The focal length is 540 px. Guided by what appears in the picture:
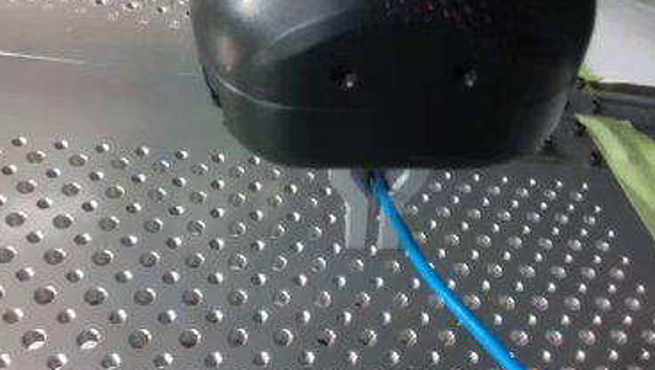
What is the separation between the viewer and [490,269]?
0.298 metres

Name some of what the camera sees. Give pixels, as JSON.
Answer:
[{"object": "blue cable", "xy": [449, 297]}]

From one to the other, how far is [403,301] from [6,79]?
251 mm

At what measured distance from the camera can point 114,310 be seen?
0.760 feet

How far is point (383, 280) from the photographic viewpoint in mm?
272

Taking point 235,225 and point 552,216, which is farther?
point 552,216

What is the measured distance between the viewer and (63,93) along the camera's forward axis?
1.022ft

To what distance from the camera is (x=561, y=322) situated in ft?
0.926

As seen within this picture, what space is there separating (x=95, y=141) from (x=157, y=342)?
123mm

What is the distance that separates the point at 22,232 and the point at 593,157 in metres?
0.354

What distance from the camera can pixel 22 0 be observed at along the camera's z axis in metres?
0.360

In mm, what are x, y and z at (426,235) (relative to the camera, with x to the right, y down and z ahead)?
(55, 28, 299)

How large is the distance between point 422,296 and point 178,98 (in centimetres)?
18.5

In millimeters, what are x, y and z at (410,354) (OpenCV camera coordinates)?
(38, 79, 247)

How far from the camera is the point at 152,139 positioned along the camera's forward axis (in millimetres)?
303

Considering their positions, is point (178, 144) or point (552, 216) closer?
point (178, 144)

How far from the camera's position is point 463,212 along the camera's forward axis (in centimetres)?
31.9

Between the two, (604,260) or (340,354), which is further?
(604,260)
